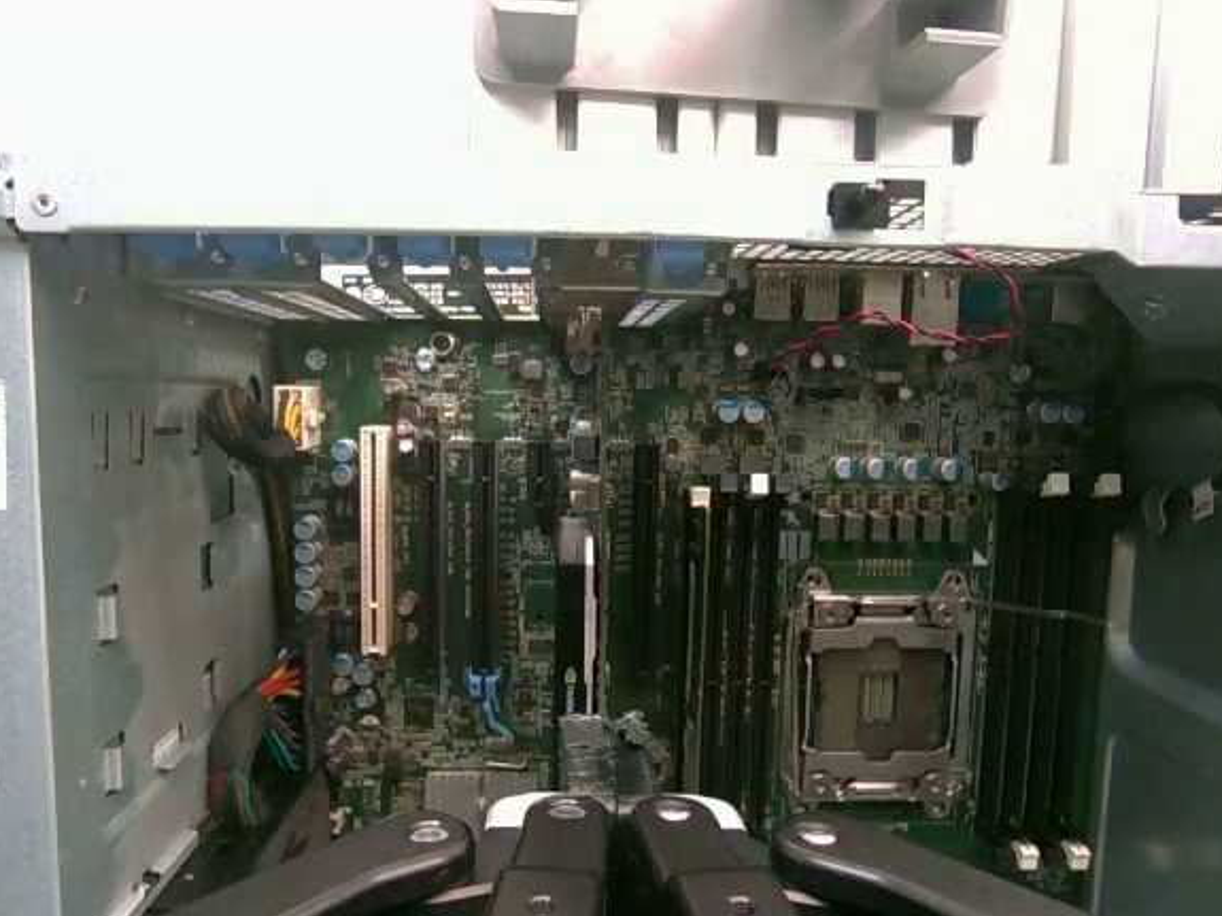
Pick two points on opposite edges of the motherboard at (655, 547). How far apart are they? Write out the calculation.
True size ≈ 31.5 cm
Opposite edges: (295, 515), (1093, 587)
Size in pixels = √((1093 − 295)² + (587 − 515)²) = 801 px
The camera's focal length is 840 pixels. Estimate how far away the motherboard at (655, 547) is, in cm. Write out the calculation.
Distance from the camera = focal length × true size ÷ size in pixels = 840 × 31.5 ÷ 801 = 33.0 cm
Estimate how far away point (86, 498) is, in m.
0.194
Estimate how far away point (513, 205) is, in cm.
16.7
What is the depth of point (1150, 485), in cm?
30.9
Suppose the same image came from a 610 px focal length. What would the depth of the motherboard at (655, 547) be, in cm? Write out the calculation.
Distance from the camera = focal length × true size ÷ size in pixels = 610 × 31.5 ÷ 801 = 24.0 cm
